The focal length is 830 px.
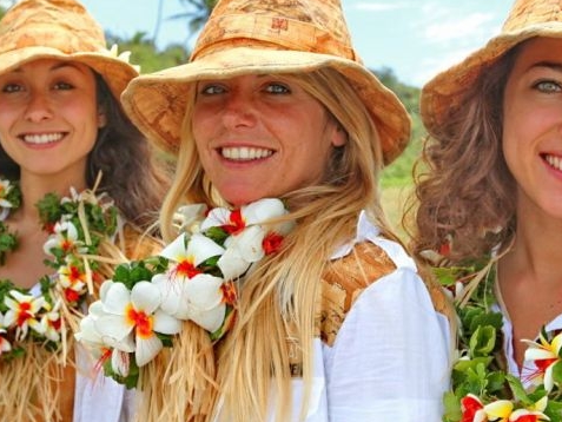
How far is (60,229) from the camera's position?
2886mm

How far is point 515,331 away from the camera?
7.10 feet

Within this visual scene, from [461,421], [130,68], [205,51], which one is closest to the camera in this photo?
[461,421]

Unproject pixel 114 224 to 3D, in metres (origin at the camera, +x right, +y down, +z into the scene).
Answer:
(-0.60, 0.05, 3.00)

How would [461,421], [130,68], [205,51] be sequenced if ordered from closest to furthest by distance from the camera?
1. [461,421]
2. [205,51]
3. [130,68]

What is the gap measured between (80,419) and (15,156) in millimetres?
987

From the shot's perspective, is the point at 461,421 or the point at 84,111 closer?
the point at 461,421

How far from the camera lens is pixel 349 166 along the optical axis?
214 cm

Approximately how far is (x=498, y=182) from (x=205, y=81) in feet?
2.87

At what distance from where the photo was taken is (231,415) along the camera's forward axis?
1820mm

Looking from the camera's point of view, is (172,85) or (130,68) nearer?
(172,85)

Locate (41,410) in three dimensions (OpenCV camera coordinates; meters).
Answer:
(-0.78, 0.65, 2.68)

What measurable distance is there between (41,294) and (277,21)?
132cm

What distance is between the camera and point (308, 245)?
1.94 m

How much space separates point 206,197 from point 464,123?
2.52 feet

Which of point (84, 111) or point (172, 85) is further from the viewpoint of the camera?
point (84, 111)

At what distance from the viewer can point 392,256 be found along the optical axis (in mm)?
1895

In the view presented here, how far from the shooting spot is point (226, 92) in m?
2.14

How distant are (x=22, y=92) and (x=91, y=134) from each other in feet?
0.94

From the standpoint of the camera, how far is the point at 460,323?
6.98ft

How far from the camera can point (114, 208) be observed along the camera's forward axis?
3062 millimetres

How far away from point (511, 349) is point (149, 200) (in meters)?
1.59

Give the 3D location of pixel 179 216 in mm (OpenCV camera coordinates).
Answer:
(-320, 17, 2612)
